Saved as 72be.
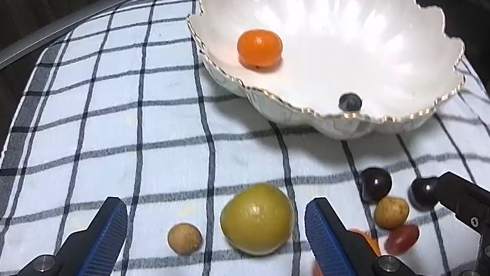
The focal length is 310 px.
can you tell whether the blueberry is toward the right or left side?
Right
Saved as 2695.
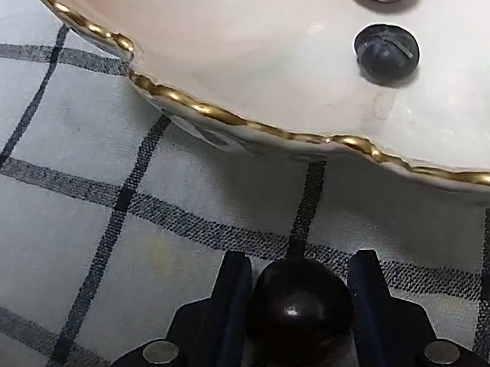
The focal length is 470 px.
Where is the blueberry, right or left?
Right
